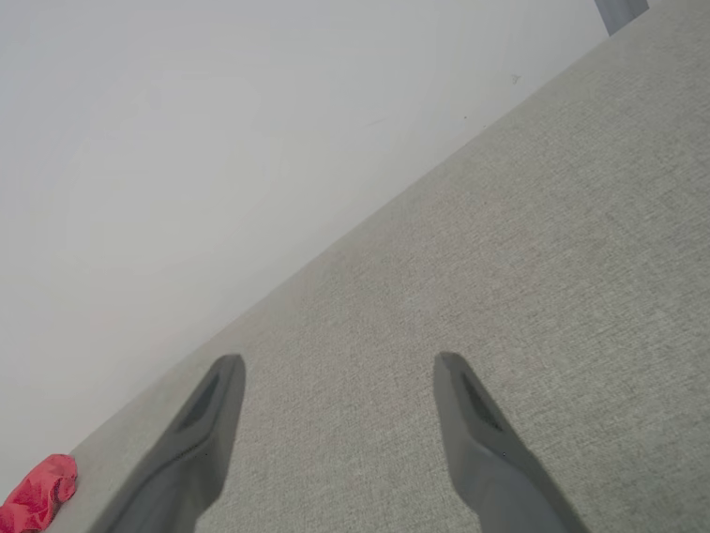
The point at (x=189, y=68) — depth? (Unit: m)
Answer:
0.509 m
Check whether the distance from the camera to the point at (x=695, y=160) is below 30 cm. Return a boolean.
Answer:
True
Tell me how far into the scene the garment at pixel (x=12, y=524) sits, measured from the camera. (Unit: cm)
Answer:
46.9 cm
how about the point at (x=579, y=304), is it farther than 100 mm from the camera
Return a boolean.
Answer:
True
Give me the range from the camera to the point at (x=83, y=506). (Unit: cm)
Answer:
42.5 cm
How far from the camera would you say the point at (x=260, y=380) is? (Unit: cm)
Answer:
34.7 cm
